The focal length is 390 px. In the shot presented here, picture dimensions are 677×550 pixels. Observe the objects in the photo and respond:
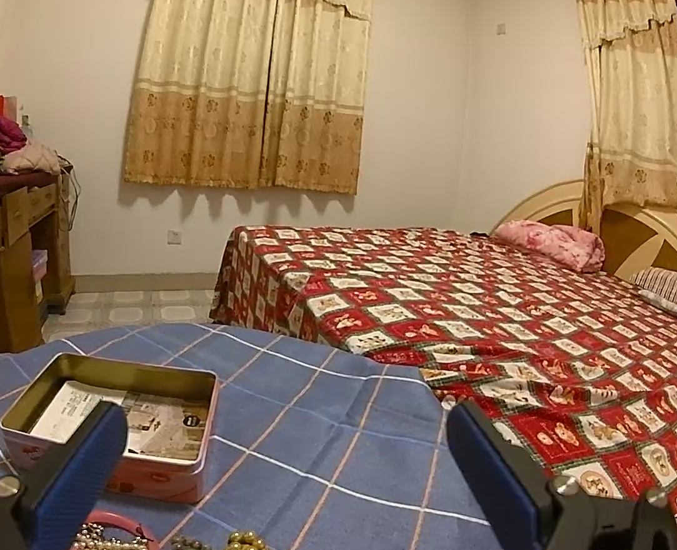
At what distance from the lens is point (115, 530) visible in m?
0.213

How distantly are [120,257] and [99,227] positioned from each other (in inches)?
9.61

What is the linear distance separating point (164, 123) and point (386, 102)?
5.106ft

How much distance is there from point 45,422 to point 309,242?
1117mm

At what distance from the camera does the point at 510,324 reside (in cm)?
83.0

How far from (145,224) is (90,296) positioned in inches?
22.69

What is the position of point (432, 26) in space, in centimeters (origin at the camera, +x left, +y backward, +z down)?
(-84.0, -258.8, -201.5)

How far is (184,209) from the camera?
2.225 m

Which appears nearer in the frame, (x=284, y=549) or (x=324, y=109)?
(x=284, y=549)

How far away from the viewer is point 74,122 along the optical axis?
1.724 metres

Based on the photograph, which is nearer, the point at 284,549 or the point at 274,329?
the point at 284,549

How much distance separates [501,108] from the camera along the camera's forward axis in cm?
257.8

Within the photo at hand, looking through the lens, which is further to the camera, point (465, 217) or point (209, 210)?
point (465, 217)

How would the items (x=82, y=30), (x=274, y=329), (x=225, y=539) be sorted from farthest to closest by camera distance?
(x=82, y=30), (x=274, y=329), (x=225, y=539)

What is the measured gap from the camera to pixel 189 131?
203.4 cm

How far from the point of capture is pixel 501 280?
126.5cm

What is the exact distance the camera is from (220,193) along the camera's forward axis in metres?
2.301

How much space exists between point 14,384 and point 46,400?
0.216ft

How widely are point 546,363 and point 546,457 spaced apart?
0.894ft

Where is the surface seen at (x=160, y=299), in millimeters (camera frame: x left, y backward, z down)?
(1078, -2159, 141)

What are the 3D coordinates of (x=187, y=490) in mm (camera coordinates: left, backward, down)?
(119, -260, 177)

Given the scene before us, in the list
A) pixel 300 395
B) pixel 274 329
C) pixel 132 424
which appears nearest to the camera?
pixel 132 424

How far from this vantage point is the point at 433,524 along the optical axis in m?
0.275
